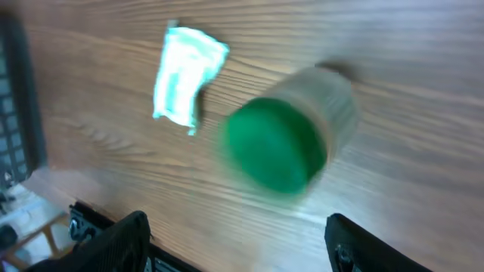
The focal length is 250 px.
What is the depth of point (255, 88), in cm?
28.2
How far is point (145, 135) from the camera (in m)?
0.390
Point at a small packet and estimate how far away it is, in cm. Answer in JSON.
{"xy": [193, 54], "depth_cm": 28.1}
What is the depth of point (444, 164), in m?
0.222
